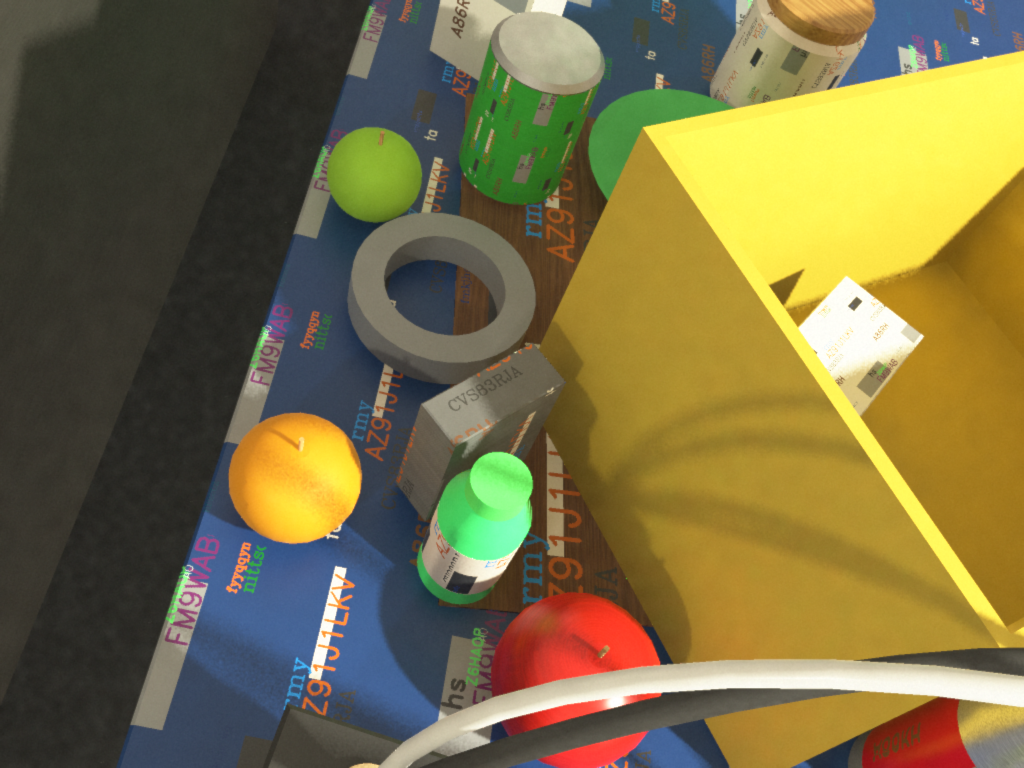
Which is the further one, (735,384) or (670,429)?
(670,429)

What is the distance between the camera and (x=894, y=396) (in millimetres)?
706

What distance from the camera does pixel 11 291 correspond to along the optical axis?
3.175 feet

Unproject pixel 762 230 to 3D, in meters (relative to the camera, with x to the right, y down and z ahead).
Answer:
(0.143, -0.088, 0.592)

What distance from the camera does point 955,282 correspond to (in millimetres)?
782

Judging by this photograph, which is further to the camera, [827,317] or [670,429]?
[827,317]

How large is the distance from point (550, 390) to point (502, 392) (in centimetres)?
2.6

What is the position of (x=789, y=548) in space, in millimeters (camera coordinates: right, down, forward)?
(120, 71, 450)

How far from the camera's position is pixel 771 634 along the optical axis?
0.479 metres

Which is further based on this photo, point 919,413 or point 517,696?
point 919,413

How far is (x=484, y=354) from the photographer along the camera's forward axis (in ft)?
2.022

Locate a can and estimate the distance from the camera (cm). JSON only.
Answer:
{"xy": [529, 106], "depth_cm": 64.0}

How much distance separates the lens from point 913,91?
533mm

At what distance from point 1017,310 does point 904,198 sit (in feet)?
0.555

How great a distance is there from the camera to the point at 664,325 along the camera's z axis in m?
0.487

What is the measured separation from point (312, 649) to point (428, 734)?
232 millimetres

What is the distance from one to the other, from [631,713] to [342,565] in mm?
304

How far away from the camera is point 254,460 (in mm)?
512
